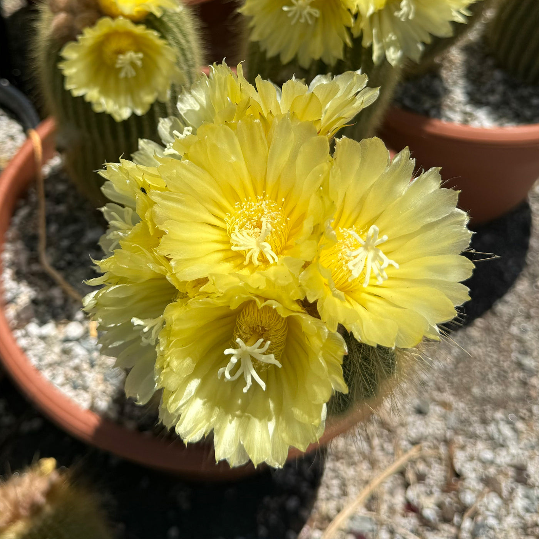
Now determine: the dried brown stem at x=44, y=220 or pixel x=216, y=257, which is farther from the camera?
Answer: My answer is the dried brown stem at x=44, y=220.
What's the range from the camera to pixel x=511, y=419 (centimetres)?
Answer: The camera is 34.2 cm from pixel x=511, y=419.
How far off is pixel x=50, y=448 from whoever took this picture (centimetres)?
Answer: 32.5 cm.
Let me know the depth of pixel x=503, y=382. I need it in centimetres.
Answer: Approximately 35.4 cm.
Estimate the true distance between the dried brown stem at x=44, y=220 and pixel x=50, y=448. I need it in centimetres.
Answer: It comes to 9.6 cm.
